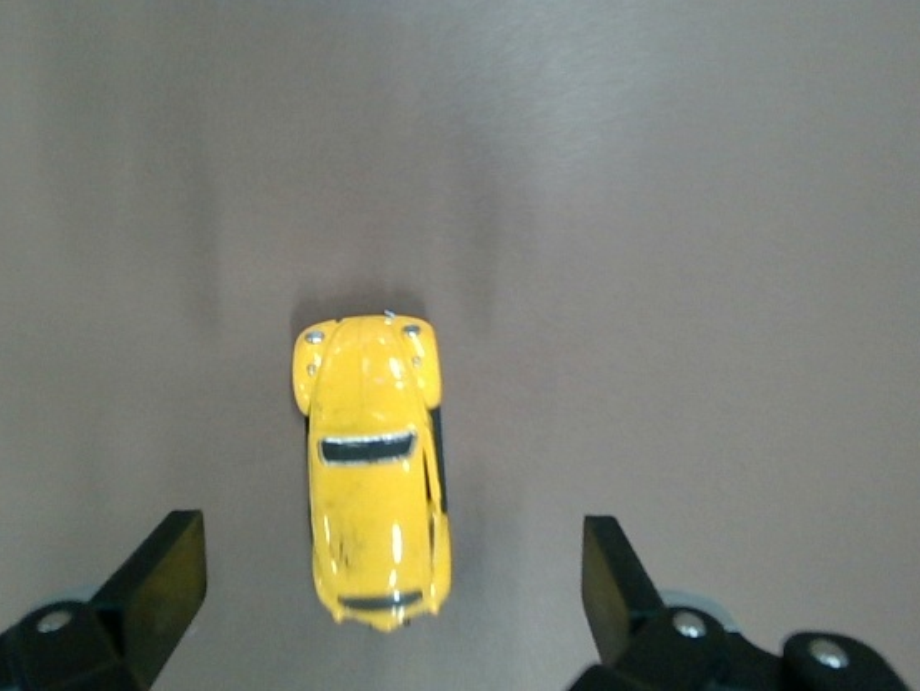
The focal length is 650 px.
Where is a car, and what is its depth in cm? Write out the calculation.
Pixel: (373, 468)
Edge pixels: (360, 314), (393, 629)
Size in the image = √((393 − 360)² + (629 − 314)²) = 317 px
True size ≈ 9.9 cm
Depth = focal length × true size / size in the image = 650 × 9.9 / 317 = 20.3 cm
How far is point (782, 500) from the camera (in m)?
0.23
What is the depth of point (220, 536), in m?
0.22
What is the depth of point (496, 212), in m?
0.22
